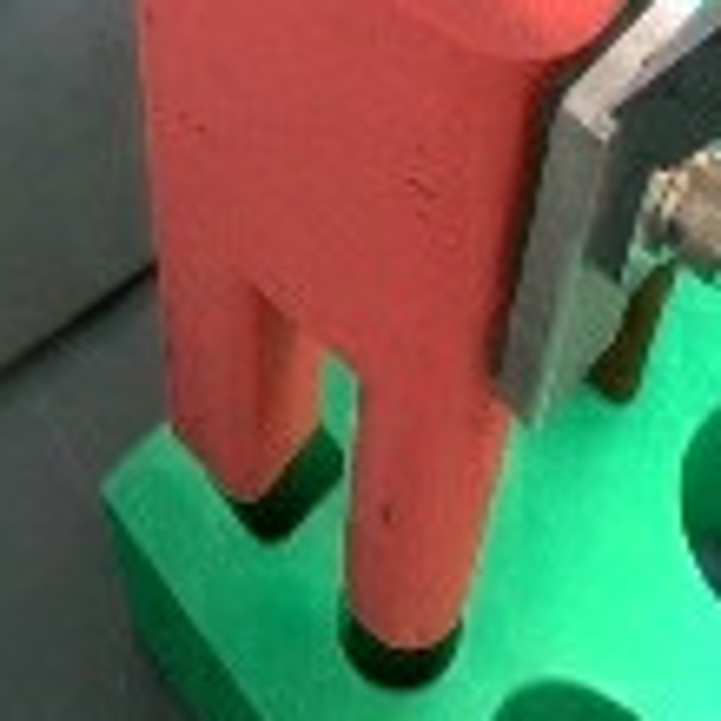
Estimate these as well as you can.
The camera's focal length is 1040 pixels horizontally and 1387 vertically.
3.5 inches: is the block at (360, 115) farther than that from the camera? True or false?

True

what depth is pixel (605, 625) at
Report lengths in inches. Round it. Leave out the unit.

9

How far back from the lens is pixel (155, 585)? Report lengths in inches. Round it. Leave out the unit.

9

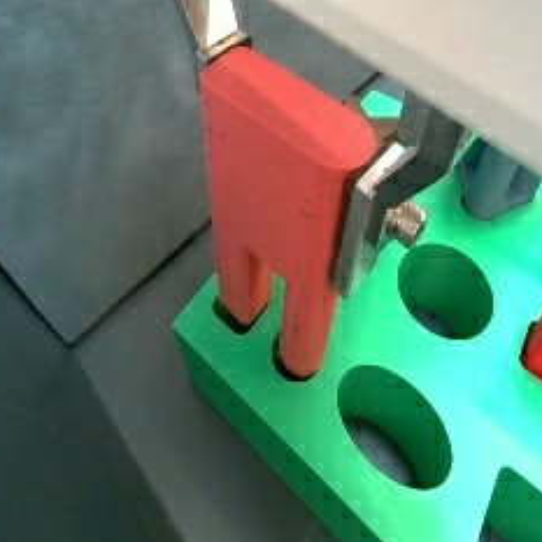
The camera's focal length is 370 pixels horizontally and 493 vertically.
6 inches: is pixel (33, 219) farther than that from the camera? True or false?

True

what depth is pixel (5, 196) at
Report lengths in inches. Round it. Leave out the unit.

9

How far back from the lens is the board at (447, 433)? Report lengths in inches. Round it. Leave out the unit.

7

